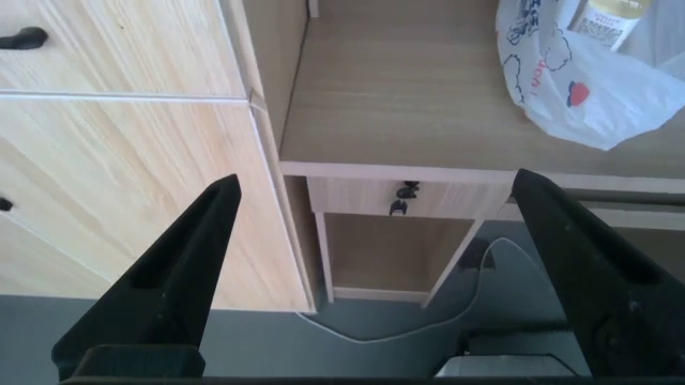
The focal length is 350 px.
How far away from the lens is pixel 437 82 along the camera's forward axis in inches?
20.60

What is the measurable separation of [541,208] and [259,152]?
0.335m

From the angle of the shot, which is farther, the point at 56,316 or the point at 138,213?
the point at 56,316

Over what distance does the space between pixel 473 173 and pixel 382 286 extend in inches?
23.40

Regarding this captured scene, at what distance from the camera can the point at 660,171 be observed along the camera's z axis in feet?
1.435

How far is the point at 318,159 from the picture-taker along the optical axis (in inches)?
17.32

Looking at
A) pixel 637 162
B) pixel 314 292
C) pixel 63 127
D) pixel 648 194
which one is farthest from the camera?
pixel 314 292

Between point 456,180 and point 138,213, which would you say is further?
point 138,213

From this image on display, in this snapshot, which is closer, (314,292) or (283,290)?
(283,290)

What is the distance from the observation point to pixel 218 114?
354 millimetres

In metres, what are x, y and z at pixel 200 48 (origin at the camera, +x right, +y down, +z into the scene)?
(-0.120, -0.128, 0.293)

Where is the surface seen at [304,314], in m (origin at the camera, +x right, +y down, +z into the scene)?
(-0.114, 0.332, 1.030)

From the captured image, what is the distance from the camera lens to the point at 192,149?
1.314ft

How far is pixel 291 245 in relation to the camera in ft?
2.011

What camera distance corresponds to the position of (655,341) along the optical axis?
0.070 m

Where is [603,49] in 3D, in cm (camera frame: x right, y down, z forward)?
(28.3, -16.6, 38.3)

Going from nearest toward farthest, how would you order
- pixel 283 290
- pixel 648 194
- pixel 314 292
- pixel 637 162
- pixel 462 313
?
1. pixel 637 162
2. pixel 648 194
3. pixel 283 290
4. pixel 314 292
5. pixel 462 313

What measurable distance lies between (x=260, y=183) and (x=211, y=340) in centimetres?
73.8

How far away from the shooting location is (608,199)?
21.22 inches

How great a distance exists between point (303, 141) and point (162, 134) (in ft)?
0.537

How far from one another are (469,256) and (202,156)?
0.942 meters

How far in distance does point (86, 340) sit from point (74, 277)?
91.8 centimetres

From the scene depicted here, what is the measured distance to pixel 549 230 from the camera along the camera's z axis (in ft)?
0.353
